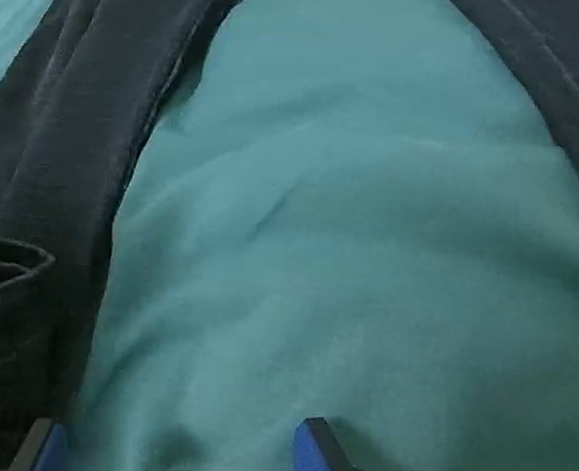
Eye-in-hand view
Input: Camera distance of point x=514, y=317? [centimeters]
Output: around 13.3 cm
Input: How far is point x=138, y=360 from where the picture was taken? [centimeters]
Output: around 16.6 cm
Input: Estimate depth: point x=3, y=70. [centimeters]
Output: around 34.6 cm
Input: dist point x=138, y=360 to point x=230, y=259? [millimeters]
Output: around 50 mm
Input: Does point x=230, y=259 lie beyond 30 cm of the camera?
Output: no
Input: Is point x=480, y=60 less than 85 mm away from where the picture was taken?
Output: no
